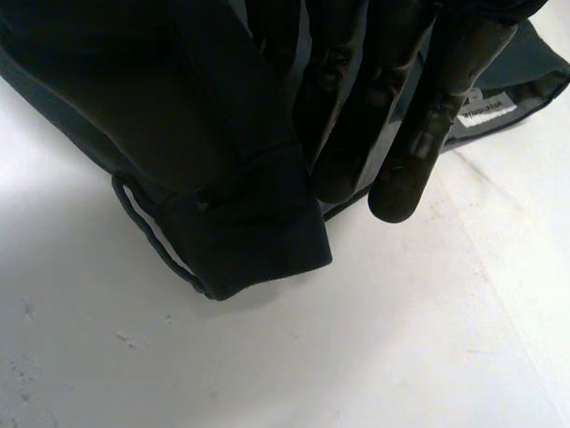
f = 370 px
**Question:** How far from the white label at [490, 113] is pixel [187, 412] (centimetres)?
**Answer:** Estimated: 28.4 centimetres.

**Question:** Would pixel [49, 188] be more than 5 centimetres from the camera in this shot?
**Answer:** yep

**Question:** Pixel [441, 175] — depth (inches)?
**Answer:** Looks like 9.5 inches.

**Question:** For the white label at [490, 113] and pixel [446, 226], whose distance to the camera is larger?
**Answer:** The white label at [490, 113] is more distant.

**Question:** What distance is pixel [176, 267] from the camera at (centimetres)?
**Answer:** 14.1 centimetres from the camera.

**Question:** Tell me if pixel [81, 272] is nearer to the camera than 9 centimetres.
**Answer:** nope

